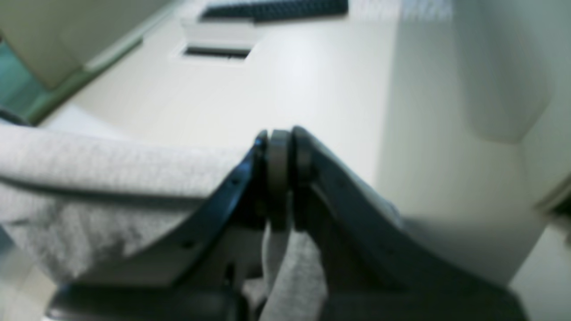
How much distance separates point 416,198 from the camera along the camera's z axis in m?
0.305

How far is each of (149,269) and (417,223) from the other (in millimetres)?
303

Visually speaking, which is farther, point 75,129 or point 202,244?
point 75,129

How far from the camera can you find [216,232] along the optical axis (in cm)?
6.3

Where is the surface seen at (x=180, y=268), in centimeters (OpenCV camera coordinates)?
(-2.2, 2.2, 5.1)

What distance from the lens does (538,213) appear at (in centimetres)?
27.3

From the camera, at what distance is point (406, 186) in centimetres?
31.5

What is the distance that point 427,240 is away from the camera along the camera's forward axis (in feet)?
0.900

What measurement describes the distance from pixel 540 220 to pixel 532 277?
6.7 centimetres

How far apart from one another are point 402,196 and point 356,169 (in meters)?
0.066

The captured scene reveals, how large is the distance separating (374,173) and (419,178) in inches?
2.26

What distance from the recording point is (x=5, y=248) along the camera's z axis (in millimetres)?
348

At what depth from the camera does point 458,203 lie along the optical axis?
0.294 meters

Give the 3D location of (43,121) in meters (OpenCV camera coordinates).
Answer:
(-0.524, -0.084, 0.521)

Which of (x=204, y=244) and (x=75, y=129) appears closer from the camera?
(x=204, y=244)

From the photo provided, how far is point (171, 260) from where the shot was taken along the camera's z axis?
0.053 meters

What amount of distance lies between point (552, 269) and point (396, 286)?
13.08 inches

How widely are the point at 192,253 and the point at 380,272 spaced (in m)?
0.042

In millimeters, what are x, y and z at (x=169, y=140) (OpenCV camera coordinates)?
(-203, -35, 426)

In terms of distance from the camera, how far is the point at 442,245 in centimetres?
27.0
